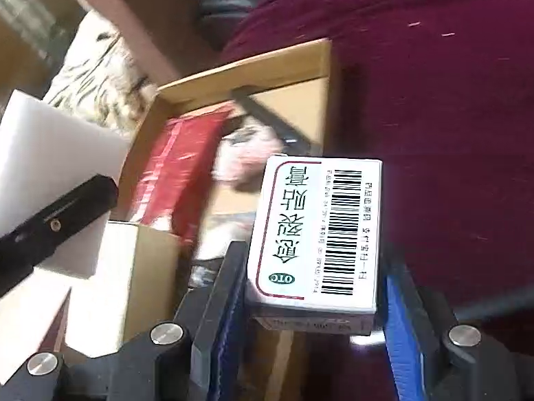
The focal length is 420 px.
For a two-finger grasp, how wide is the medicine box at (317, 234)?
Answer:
Around 3.4cm across.
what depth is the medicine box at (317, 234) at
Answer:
Its depth is about 10.8cm.
